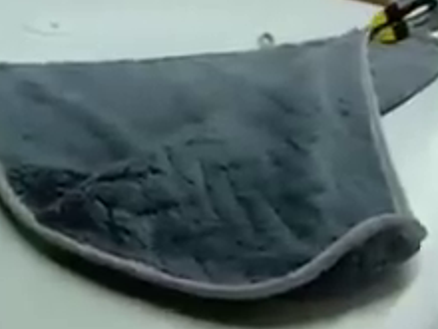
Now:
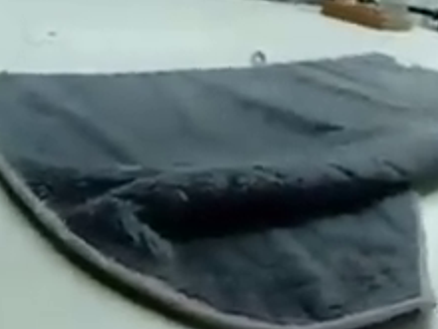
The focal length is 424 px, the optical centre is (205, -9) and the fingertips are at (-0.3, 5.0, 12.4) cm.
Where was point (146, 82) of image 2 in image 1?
[147, 68]
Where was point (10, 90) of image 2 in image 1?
[7, 81]
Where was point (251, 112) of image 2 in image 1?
[257, 95]
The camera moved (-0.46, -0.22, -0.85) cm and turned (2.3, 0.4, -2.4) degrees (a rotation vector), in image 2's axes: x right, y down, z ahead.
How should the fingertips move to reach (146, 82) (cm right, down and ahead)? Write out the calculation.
In image 1: (147, 68)
Lens distortion: small
With the camera's turn undone = (147, 68) rotated by (-2.3, -0.4, 2.4) degrees = (140, 83)
Disparity in x = 140 - 146 = -6 px, too small to triangulate
Estimated depth ≈ 34.1 cm
Right of the camera ≈ -4.9 cm
Down from the camera ≈ 7.5 cm
From the fingertips = (right, down, depth) - fingertips = (-4.9, 7.5, 34.1) - (-0.3, 5.0, 12.4) = (-4.6, 2.5, 21.7) cm
Would the fingertips close on that exact spot? no
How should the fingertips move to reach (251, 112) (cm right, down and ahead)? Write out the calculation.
In image 1: (257, 95)
Lens distortion: small
With the camera's turn undone = (257, 95) rotated by (-2.3, -0.4, 2.4) degrees = (250, 115)
Disparity in y = 115 - 112 = 3 px, too small to triangulate
Estimated depth ≈ 31.9 cm
Right of the camera ≈ 3.6 cm
Down from the camera ≈ 9.4 cm
From the fingertips = (right, down, depth) - fingertips = (3.6, 9.4, 31.9) - (-0.3, 5.0, 12.4) = (3.9, 4.4, 19.5) cm
Would the fingertips close on that exact spot? no
